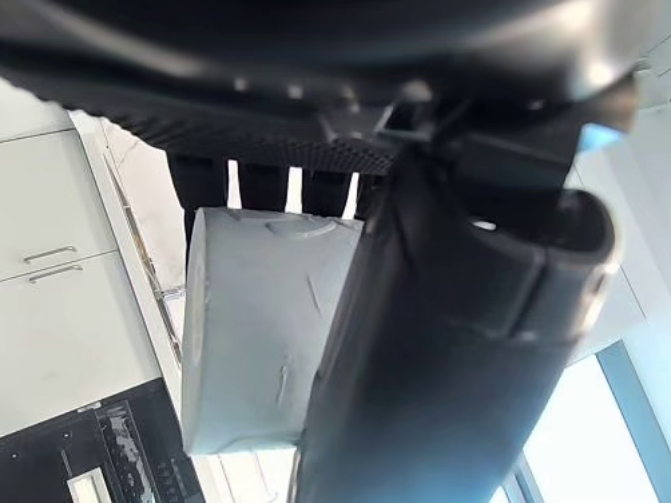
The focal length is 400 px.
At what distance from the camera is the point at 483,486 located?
0.06 m

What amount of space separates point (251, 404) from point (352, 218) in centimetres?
6.0

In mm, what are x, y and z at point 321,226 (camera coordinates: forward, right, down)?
(106, -4, -6)

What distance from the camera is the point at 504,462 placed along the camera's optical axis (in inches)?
2.44

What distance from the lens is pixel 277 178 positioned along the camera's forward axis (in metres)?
0.12

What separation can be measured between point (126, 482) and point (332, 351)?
4.727 ft

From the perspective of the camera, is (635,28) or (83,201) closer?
(635,28)

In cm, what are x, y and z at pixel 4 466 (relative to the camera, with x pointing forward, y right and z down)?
(111.0, -92.4, 59.9)

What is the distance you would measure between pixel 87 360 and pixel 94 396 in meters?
0.11

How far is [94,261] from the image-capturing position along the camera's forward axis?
1.29 metres

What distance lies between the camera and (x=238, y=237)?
97 mm

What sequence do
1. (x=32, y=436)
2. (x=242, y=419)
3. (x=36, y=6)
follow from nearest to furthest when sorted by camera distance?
(x=36, y=6) < (x=242, y=419) < (x=32, y=436)

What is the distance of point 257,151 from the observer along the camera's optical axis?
80mm

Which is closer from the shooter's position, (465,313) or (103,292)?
(465,313)

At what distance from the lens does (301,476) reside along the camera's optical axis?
71 millimetres

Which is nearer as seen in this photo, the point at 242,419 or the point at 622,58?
the point at 622,58

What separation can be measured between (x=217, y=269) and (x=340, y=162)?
3.6 cm

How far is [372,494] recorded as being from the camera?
64 millimetres

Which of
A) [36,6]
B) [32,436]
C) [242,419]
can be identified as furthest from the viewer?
[32,436]

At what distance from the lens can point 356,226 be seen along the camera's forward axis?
0.11 meters

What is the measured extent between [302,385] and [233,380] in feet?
0.05

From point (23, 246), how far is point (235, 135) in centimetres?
152.1

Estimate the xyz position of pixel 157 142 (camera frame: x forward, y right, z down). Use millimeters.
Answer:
(75, -33, -20)
